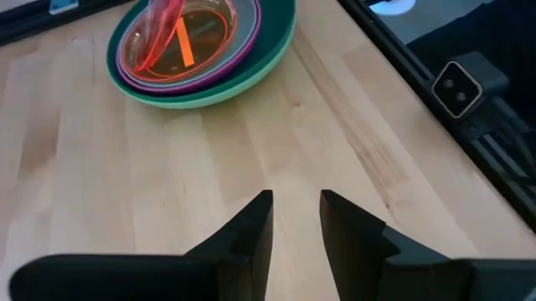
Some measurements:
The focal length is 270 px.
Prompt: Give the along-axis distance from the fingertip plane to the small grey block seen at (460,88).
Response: approx. 15.7 centimetres

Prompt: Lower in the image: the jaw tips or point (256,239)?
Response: point (256,239)

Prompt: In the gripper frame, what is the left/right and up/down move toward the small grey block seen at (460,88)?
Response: right by 16.4 centimetres, then up by 2.7 centimetres

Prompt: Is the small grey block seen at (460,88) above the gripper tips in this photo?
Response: yes

